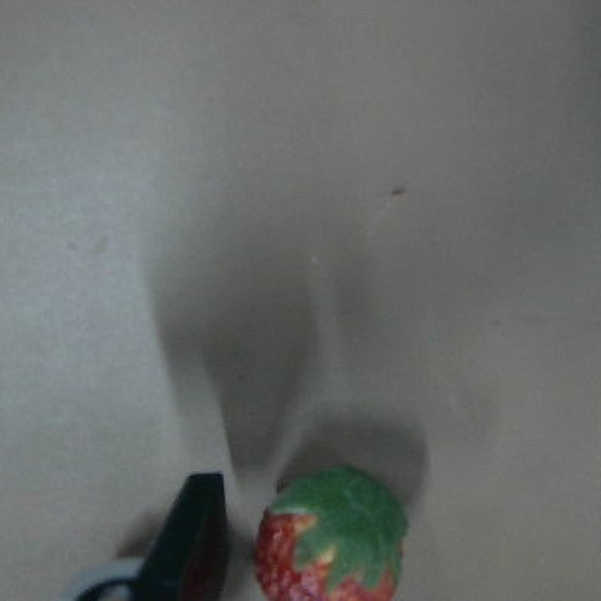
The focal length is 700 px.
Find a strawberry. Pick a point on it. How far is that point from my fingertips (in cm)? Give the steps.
Where the fingertips would meet: at (411, 493), depth ~ 16.0 cm
Strawberry: at (334, 529), depth ~ 14.0 cm
Ahead = object depth - fingertip depth = 14.0 - 16.0 = -2.0 cm
Right of the fingertips ~ -1.7 cm
Down from the fingertips ~ 0.0 cm
Total distance = sqrt(ahead**2 + right**2 + down**2) = sqrt((-2.0)**2 + (-1.7)**2 + 0.0**2) = 2.6 cm
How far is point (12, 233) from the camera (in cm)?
13.5
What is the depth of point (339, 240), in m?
0.142
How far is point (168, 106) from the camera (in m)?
0.130
